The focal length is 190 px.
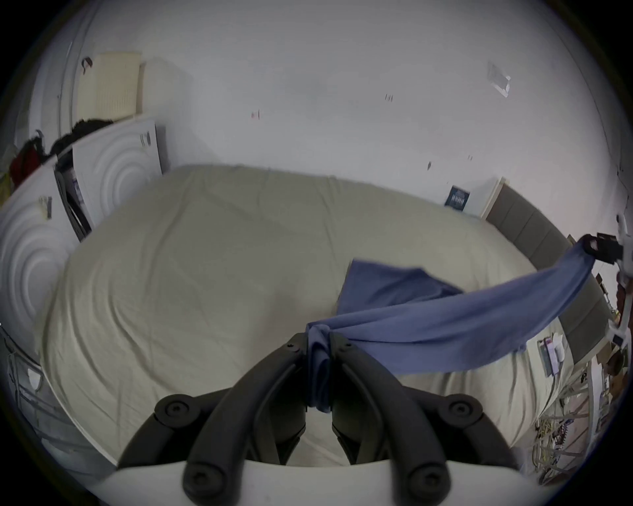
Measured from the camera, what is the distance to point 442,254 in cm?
58.3

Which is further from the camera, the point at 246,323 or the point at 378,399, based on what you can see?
the point at 246,323

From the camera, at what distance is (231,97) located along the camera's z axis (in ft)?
2.22

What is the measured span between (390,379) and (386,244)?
54.7 cm

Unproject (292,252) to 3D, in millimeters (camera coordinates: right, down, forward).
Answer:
(-62, -2, 468)

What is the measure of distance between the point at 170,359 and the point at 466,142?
1513mm

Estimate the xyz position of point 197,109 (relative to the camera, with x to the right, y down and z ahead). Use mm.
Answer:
(-659, -799, 692)

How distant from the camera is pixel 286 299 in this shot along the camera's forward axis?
1.189 feet

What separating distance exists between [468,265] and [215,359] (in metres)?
0.81

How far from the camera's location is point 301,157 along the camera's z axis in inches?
35.57

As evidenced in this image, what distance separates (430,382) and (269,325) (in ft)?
1.06

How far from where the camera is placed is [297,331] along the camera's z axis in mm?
316

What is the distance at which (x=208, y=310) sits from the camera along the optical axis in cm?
31.0

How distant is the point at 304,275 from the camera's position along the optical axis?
0.42 meters

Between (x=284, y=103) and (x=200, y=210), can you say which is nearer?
(x=200, y=210)

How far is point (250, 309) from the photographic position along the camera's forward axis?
33.2 centimetres

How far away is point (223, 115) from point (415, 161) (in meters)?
1.08

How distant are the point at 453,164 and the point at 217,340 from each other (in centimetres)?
134.4

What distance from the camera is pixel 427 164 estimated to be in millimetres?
877

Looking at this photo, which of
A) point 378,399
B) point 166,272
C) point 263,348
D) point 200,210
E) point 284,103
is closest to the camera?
point 378,399

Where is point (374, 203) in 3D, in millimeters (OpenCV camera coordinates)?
(266, -233, 816)

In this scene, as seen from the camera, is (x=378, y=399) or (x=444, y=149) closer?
(x=378, y=399)

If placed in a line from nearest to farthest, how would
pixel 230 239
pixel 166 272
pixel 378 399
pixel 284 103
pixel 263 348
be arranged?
pixel 378 399
pixel 263 348
pixel 166 272
pixel 230 239
pixel 284 103
